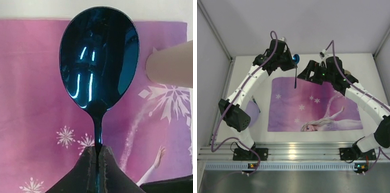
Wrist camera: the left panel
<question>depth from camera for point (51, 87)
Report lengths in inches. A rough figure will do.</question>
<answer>16 in.</answer>
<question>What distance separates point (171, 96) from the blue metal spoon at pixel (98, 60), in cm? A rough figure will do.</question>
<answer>44 cm.</answer>
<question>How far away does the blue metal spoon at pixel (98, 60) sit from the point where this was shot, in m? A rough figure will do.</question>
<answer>0.13 m.</answer>
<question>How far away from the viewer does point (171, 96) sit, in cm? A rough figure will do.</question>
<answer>55 cm.</answer>
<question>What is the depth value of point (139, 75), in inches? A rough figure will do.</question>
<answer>20 in.</answer>
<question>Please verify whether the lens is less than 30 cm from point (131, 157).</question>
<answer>No.</answer>
